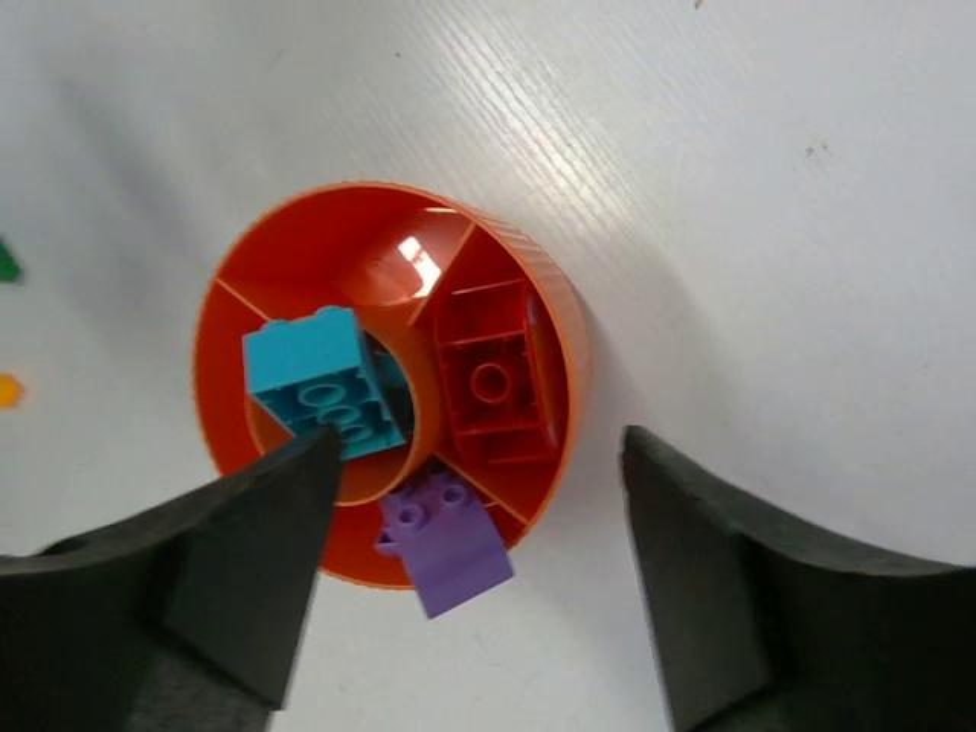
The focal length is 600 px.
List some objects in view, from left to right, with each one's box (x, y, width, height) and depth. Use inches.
- orange round container: [194, 183, 398, 406], 7.4 in
- blue toy block: [242, 307, 164, 154], 6.3 in
- blue toy block: [374, 351, 41, 82], 7.6 in
- purple toy block: [375, 471, 139, 147], 7.8 in
- red toy block: [435, 278, 126, 187], 7.6 in

